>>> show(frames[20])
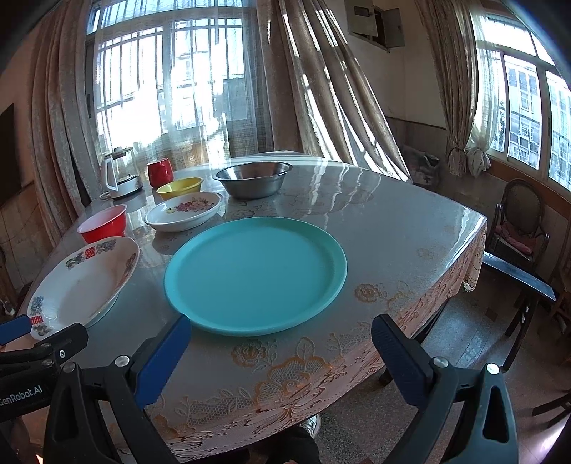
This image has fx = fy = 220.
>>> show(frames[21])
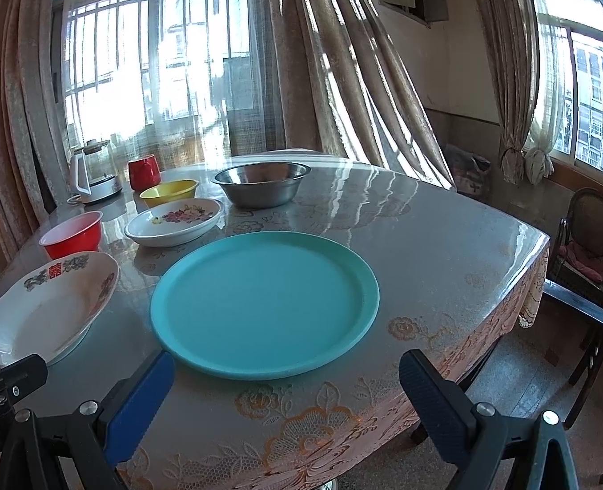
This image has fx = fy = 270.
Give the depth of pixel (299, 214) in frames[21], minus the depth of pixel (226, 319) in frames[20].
23.8 cm
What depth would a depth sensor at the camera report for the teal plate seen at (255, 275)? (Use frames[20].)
about 22.7 cm
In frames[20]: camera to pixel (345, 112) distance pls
about 108.6 cm
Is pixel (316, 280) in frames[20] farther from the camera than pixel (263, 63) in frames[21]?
nope
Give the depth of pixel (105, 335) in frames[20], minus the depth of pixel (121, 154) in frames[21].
-76.8 cm
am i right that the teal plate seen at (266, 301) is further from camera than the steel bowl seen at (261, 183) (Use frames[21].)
nope
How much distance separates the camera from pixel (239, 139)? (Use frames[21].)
about 120.2 cm
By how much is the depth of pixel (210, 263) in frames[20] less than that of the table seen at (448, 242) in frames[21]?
8.3 cm
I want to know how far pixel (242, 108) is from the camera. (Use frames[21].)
about 115.7 cm
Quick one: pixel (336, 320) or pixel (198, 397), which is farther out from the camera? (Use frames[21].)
pixel (336, 320)
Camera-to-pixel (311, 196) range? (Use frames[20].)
about 43.2 cm
